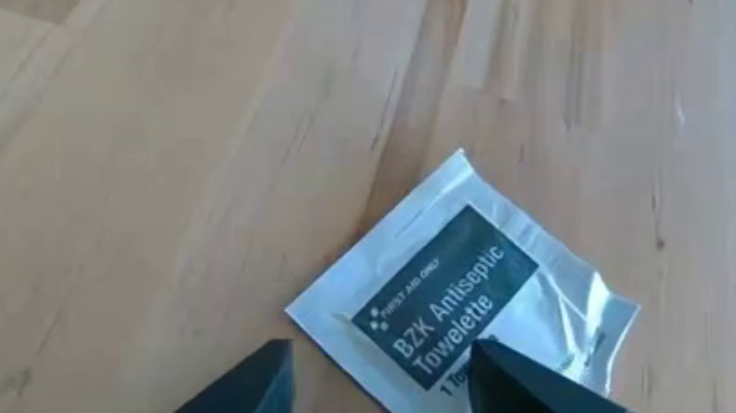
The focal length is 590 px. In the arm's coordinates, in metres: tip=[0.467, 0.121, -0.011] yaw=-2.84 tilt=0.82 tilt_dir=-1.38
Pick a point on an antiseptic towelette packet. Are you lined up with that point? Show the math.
Antiseptic towelette packet: at (463, 319)
Going straight down, the gripper lands at: (390, 362)
Gap right in the image ≈ 0.013 m
Gap up in the image ≈ 0.008 m
Image right, in the arm's axes = (cos(yaw), sin(yaw)) = (cos(-2.84), sin(-2.84)) = (-0.955, -0.297)
Image up, in the arm's axes = (-sin(yaw), cos(yaw)) = (0.297, -0.955)
Move = gap right * image right + gap up * image up = 0.013 * (-0.955, -0.297) + 0.008 * (0.297, -0.955) = (-0.010, -0.012) m
Target = tip + move = (0.467, 0.121) + (-0.010, -0.012) = (0.457, 0.109) m
Distance to move = sqrt((-0.010)^2 + (-0.012)^2) = 0.016 m
Lined up (within 0.02 m)? 0.016 < 0.02, so yes
